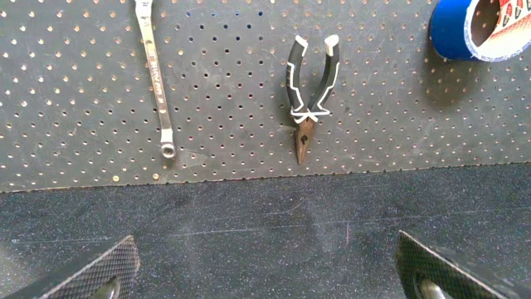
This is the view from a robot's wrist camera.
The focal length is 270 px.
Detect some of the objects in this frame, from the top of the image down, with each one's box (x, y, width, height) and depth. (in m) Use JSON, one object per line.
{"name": "grey pegboard", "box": [0, 0, 531, 191], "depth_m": 0.312}
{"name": "metal wrench", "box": [135, 0, 41, 159], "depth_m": 0.282}
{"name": "blue tape roll", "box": [431, 0, 100, 61], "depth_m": 0.288}
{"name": "needle nose pliers", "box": [286, 35, 53, 129], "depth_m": 0.318}

